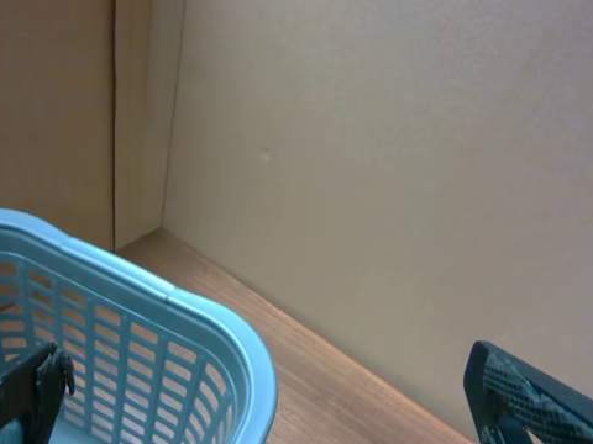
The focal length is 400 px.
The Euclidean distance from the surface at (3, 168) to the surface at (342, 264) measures 469 millimeters.
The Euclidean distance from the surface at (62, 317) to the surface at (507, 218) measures 466 millimeters.
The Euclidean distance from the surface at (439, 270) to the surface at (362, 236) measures 108 millimeters.
